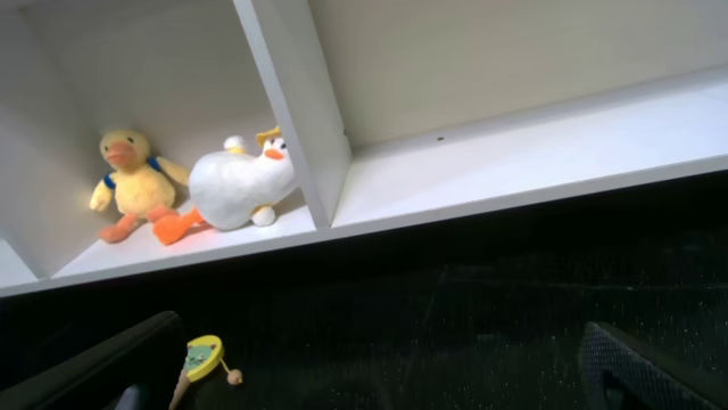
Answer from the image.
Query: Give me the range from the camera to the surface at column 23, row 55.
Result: 39.6 centimeters
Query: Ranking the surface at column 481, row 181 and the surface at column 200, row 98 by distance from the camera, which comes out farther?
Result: the surface at column 200, row 98
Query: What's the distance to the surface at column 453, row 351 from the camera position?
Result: 28.5 centimeters
